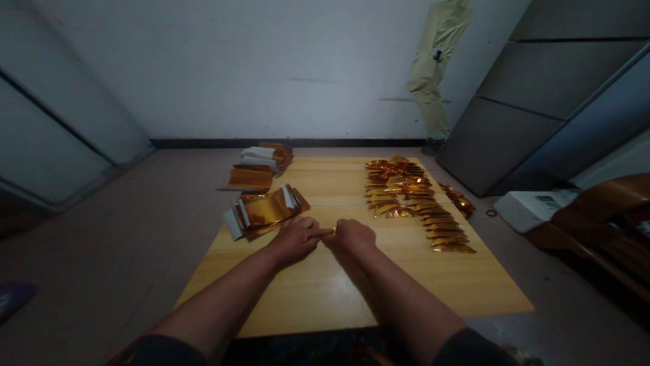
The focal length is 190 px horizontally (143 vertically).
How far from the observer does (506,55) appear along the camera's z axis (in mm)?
810

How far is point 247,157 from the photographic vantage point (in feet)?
1.958

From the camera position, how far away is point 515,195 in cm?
99.3

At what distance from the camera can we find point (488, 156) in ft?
3.410

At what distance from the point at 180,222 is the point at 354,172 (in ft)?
4.167

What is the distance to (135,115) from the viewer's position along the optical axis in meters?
1.709

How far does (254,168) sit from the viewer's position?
0.612 meters

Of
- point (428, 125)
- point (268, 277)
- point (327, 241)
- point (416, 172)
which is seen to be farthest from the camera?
point (428, 125)

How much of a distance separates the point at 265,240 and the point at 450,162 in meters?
1.455

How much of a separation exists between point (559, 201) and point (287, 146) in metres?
1.492

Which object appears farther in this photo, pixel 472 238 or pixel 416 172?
pixel 416 172

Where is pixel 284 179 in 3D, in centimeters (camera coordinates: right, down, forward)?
(-12.4, -1.6, 61.4)

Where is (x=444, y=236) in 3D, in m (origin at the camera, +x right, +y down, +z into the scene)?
(0.278, 0.165, 0.423)

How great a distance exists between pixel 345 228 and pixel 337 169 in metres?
0.328

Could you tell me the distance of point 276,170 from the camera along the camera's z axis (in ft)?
1.987

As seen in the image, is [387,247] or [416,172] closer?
[387,247]

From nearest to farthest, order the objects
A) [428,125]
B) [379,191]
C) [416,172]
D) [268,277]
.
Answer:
[268,277], [379,191], [416,172], [428,125]

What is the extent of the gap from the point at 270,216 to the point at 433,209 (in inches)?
16.57

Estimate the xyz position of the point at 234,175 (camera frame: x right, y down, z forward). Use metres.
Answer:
(-0.271, -0.033, 0.620)

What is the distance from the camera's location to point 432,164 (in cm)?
147.9

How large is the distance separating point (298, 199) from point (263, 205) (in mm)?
85

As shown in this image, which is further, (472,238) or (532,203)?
(532,203)

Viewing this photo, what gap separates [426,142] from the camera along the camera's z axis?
5.218ft
